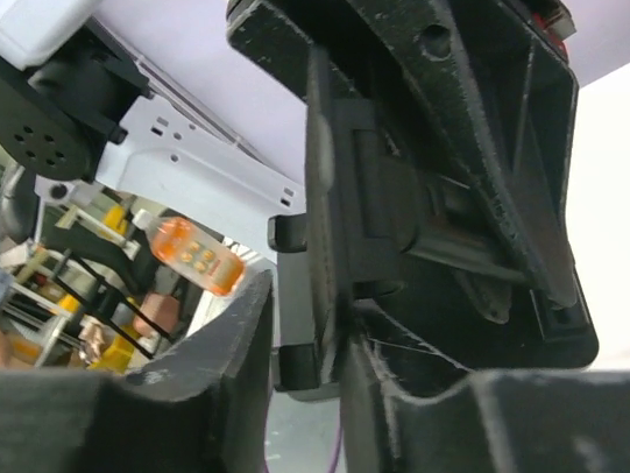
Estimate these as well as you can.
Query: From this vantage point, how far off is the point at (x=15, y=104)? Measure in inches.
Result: Approximately 11.8 in.
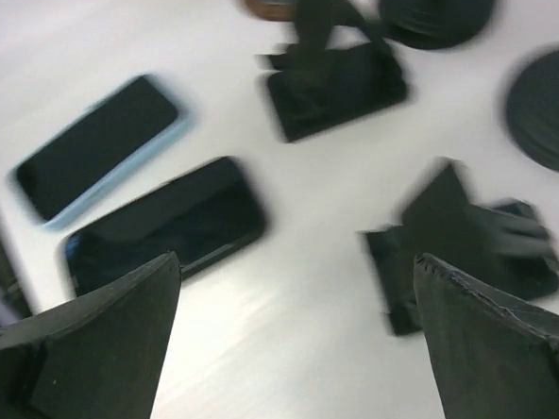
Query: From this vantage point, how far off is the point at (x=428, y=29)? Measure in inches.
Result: Approximately 13.3 in.
